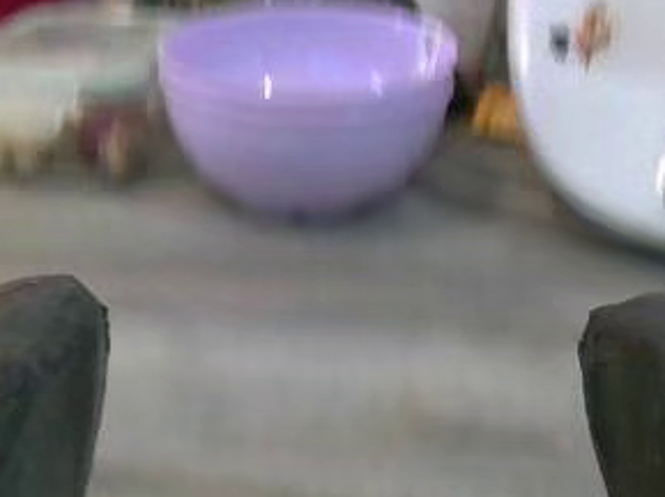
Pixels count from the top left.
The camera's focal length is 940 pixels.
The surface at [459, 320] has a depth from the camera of 371 millimetres.
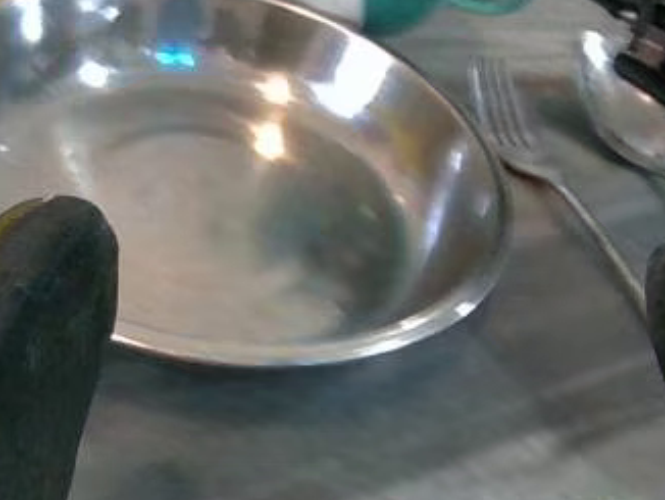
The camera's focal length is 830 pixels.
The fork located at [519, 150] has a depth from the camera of 308 millimetres.
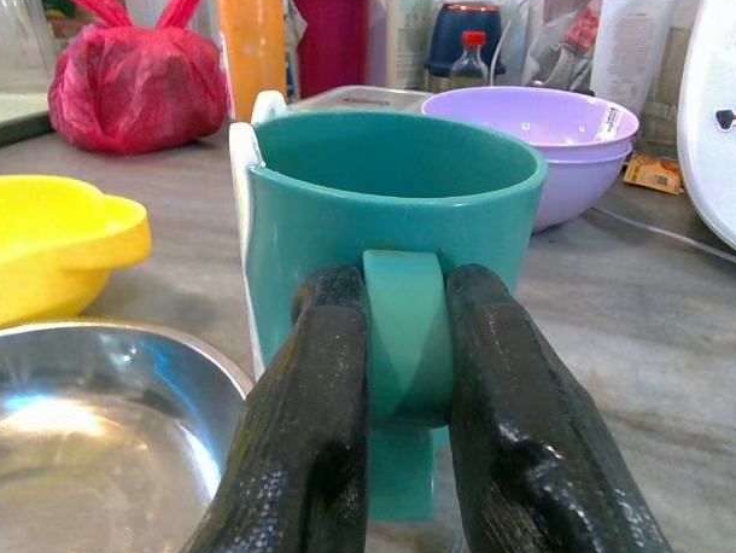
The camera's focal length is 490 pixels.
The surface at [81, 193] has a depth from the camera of 242 millimetres.
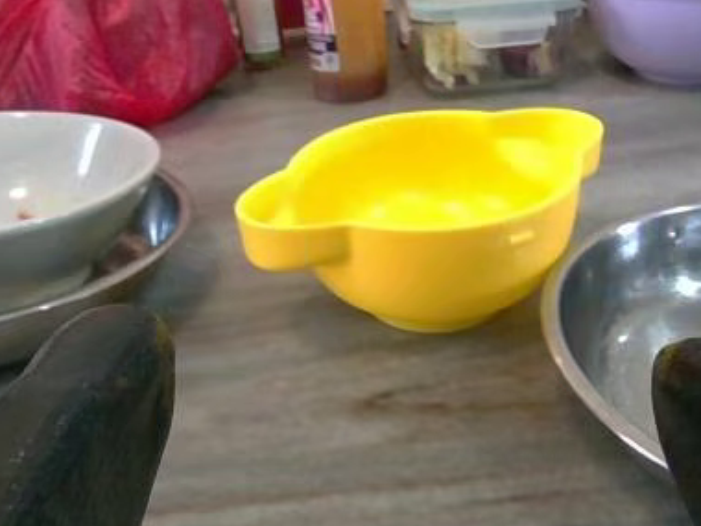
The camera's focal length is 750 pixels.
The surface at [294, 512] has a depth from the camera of 210 millimetres.
